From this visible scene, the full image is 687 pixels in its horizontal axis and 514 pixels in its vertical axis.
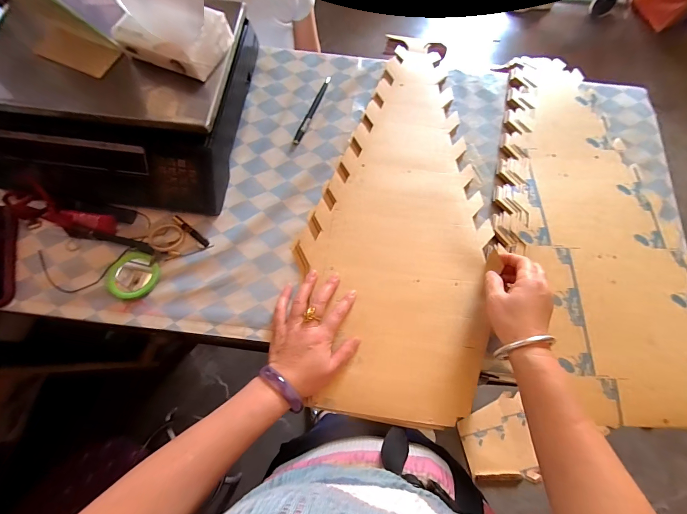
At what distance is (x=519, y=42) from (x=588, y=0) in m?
0.37

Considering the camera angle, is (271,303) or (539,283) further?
(271,303)

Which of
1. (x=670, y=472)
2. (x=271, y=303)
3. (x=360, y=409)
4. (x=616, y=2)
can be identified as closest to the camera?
(x=360, y=409)

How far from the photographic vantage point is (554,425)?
0.31 meters

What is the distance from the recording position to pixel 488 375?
51.9 cm

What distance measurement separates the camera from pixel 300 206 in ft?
1.62

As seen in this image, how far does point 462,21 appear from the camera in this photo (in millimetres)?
1996

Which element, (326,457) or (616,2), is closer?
(326,457)

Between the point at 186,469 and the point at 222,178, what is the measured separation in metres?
0.37

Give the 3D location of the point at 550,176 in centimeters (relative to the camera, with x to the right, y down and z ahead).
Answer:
(32.4, -12.7, 50.5)

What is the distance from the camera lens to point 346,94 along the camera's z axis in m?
0.57

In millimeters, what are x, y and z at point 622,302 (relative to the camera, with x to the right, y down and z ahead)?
(382, 63, 441)

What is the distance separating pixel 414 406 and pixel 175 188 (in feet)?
1.45

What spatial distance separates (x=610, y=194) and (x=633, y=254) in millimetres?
97

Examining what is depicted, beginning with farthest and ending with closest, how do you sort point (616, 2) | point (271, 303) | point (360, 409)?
1. point (616, 2)
2. point (271, 303)
3. point (360, 409)

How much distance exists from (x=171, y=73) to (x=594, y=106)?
2.229 feet

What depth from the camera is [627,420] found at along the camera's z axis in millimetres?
400

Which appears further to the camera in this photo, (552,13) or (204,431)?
(552,13)

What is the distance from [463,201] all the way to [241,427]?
421 mm

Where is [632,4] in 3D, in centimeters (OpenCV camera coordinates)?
(166.1, -145.6, 185.6)

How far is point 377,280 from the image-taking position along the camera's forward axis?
45.5 centimetres

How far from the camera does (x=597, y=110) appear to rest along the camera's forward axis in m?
0.56

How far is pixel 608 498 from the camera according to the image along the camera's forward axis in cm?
26.4
